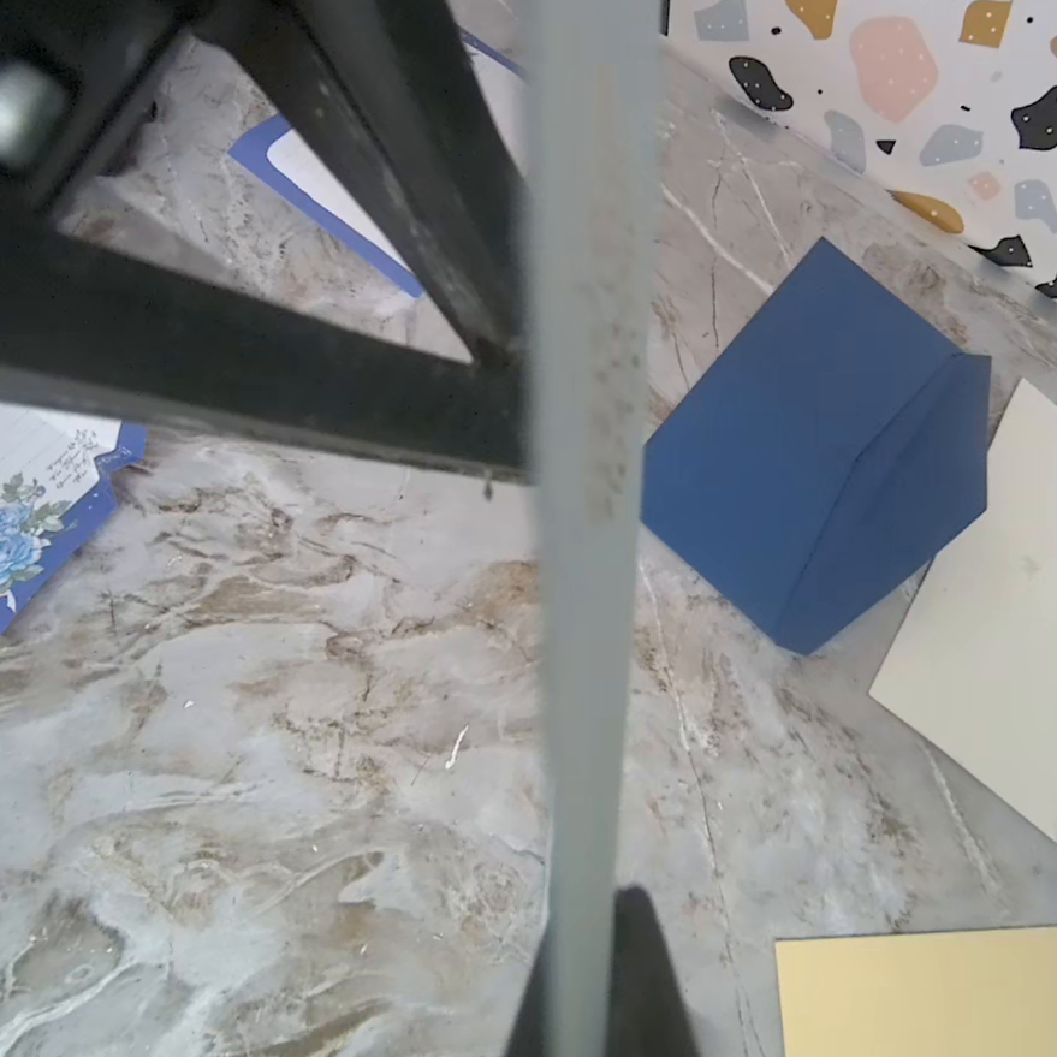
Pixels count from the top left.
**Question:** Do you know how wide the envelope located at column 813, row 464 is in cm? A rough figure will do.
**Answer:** 15

